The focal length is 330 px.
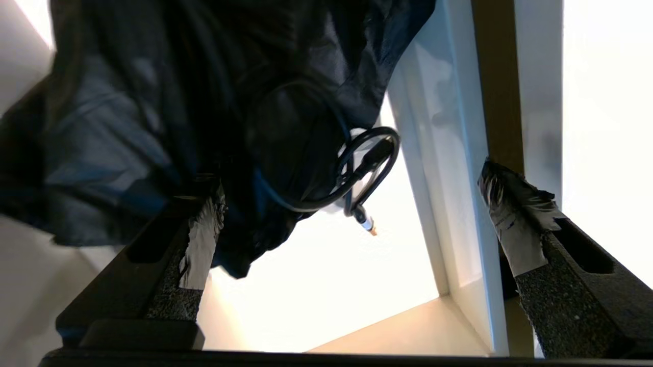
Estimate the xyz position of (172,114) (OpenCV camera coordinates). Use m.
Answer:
(-0.055, -0.025, 0.115)

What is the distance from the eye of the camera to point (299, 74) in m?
0.13

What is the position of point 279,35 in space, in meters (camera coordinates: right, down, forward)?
(-0.018, -0.056, 0.123)

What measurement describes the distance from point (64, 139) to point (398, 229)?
0.22 meters

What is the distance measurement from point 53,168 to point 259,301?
7.50 inches

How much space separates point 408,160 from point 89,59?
0.20 m

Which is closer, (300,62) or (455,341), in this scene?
(300,62)

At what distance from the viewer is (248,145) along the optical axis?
0.418 feet

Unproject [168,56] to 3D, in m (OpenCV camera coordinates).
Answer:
(-0.053, -0.043, 0.108)

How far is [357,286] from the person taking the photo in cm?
28.9

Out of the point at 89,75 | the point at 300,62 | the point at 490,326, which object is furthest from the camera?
the point at 490,326

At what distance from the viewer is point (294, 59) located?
0.13 m

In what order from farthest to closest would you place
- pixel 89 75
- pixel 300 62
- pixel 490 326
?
pixel 490 326 > pixel 300 62 > pixel 89 75

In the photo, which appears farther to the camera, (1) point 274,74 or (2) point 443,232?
(2) point 443,232

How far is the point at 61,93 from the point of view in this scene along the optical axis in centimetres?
10.8

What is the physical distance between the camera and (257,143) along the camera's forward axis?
12.8cm

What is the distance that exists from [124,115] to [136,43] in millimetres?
24

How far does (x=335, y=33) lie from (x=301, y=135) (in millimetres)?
43

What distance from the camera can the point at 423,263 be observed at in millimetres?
295

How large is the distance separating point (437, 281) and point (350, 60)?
0.798 ft

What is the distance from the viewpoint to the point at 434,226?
0.28m

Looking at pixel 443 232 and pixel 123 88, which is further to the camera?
pixel 443 232

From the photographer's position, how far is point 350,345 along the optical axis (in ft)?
1.00
